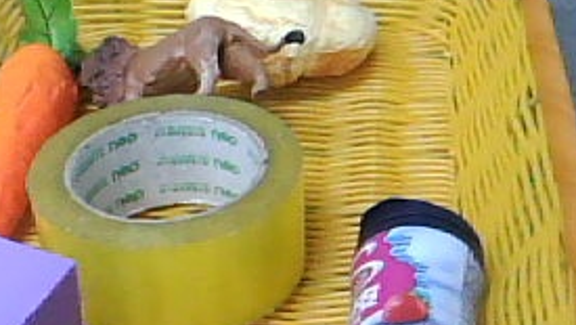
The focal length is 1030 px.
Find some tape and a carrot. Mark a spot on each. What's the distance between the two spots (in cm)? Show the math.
Tape: pixel (176, 279), depth ≈ 37.6 cm
Carrot: pixel (32, 99), depth ≈ 48.0 cm
Gap across the image ≈ 10.4 cm
Depth gap = 48.0 - 37.6 = 10.4 cm
Distance = √(gap across the image² + depth gap²) = √(10.4² + 10.4²) = 14.7 cm
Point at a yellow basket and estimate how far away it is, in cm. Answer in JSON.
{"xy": [455, 116], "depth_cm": 50.1}
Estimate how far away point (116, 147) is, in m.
0.443
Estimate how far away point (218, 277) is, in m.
0.380
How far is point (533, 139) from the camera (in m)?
0.403
